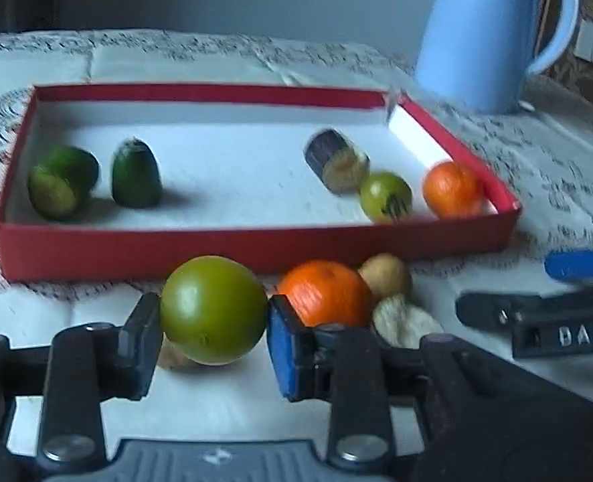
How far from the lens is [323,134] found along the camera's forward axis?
33.9 centimetres

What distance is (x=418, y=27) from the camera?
1141 millimetres

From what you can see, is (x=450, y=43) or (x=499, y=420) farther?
(x=450, y=43)

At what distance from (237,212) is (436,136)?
0.19 metres

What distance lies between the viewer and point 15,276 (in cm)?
21.0

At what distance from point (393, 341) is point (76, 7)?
1.30 meters

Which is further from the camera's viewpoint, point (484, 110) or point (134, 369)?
point (484, 110)

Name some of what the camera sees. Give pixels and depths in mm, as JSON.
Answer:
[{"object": "stem", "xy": [394, 209], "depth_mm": 303}, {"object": "white floor", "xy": [237, 189], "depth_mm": 321}, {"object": "round green tomato", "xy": [213, 309], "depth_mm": 135}, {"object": "orange mandarin", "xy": [454, 189], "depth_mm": 325}]

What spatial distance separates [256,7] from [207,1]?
0.12 m

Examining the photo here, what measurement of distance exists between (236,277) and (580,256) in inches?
9.96

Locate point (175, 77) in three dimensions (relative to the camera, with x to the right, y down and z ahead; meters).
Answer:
(-0.123, -0.168, 0.483)

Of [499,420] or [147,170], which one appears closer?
[499,420]

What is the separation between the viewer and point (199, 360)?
0.14m

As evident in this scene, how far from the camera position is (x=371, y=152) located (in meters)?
0.40

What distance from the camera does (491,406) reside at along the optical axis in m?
0.07

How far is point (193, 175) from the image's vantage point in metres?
0.32

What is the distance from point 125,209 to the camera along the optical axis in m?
0.28

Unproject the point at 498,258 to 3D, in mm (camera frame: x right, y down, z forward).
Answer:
(138, 14, 321)
